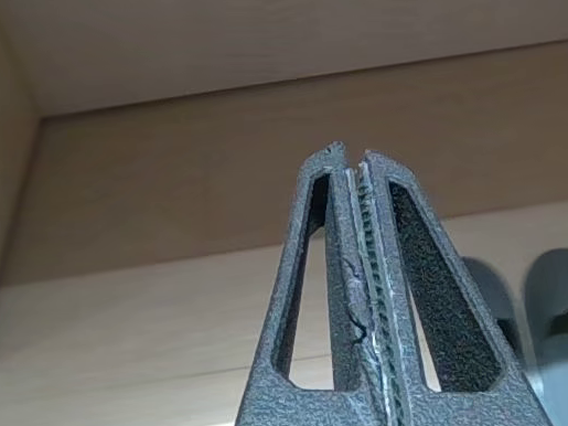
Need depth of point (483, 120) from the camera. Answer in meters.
Roughly 1.12 m from the viewpoint.
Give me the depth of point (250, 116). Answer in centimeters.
It's about 121 cm away.
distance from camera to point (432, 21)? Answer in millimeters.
The depth is 1200 mm.
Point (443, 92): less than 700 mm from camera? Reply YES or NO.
NO
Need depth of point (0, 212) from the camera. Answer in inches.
I'd say 42 in.
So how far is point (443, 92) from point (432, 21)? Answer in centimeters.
Looks like 12 cm.
